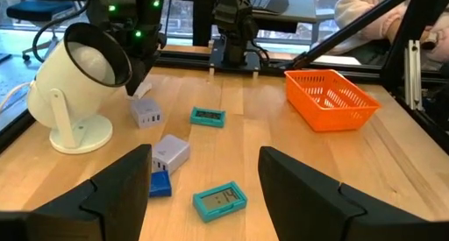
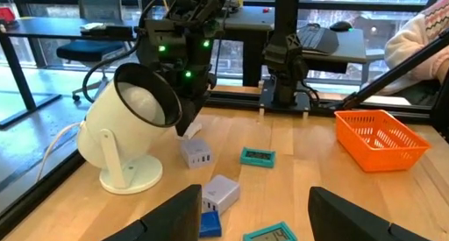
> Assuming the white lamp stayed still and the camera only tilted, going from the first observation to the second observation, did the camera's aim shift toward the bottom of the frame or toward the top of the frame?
toward the top of the frame
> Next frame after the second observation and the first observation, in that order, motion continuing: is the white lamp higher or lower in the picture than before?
higher
